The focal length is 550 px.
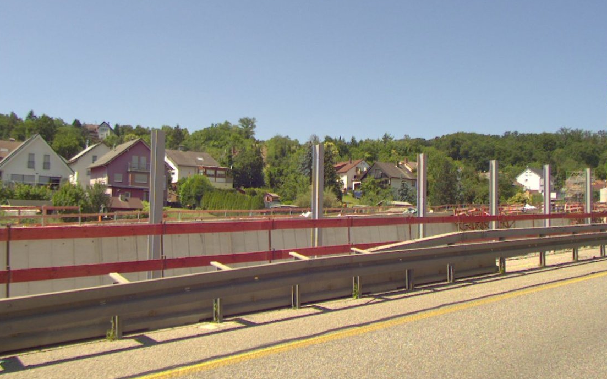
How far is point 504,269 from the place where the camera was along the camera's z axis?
11.7m

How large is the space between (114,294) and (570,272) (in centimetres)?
2697

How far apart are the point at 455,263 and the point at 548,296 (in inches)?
73.9

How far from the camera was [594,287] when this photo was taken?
9674 millimetres

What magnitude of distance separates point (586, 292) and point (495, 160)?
45.0 ft

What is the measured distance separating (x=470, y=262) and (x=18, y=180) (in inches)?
3060

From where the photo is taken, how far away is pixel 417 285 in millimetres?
9703

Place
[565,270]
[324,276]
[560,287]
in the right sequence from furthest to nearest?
[565,270] → [560,287] → [324,276]

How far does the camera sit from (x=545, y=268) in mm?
12588

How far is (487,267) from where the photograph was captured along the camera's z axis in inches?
453

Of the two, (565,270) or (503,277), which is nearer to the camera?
(503,277)

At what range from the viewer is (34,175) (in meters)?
76.4

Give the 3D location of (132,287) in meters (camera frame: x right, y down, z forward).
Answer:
(-10.65, 5.88, 33.15)

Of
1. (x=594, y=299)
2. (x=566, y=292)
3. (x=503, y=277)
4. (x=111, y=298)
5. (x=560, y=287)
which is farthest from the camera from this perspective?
(x=111, y=298)

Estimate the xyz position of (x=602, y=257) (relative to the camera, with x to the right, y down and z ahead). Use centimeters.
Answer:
(781, 173, 1494)

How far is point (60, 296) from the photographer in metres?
30.0

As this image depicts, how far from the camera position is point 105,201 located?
54.0 m

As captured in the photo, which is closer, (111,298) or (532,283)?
(532,283)

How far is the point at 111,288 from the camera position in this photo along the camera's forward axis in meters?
32.1

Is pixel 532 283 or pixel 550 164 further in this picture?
pixel 550 164

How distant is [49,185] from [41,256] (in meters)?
51.0

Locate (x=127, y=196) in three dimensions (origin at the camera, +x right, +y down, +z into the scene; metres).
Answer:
(-23.54, 0.95, 71.44)

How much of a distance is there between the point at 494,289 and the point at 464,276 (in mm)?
1515
